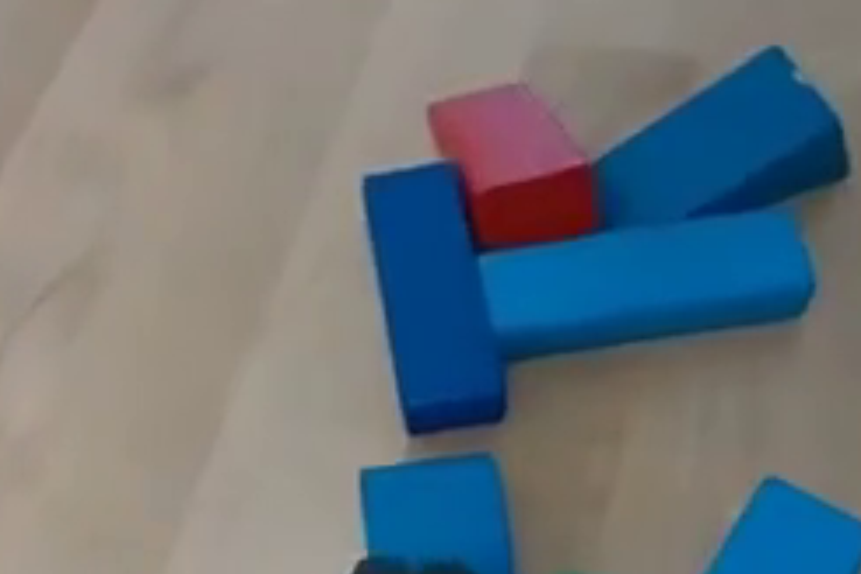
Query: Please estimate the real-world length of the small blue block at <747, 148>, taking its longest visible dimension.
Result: 5.4 cm.
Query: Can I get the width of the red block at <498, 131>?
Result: 2.9 cm.
